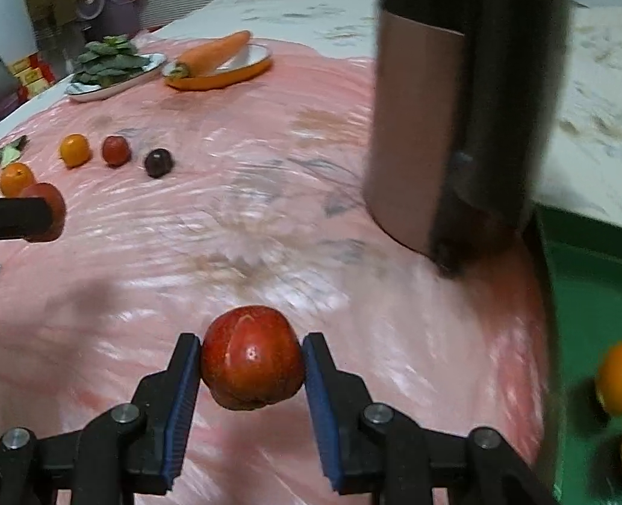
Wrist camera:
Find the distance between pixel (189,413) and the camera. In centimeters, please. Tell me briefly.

The camera's distance to pixel (189,413) comes out to 8.9 centimetres.

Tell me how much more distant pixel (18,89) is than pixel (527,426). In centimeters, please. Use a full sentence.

The front-to-back separation from pixel (527,426) back to pixel (18,89) is 108.7 centimetres.

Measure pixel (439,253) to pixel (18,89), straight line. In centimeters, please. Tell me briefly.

Going straight from pixel (439,253) to pixel (18,89) covers 193.6 centimetres.

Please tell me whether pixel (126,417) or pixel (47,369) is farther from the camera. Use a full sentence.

Of pixel (126,417) and pixel (47,369), the more distant from the viewpoint is pixel (47,369).

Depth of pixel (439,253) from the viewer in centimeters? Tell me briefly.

Judging by eye, pixel (439,253) is 24.3 centimetres from the camera.

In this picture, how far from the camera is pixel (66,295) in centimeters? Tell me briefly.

The camera sees pixel (66,295) at a depth of 21.2 centimetres.

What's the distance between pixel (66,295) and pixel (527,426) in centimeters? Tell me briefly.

From pixel (66,295) to pixel (527,426) it is 29.0 centimetres.

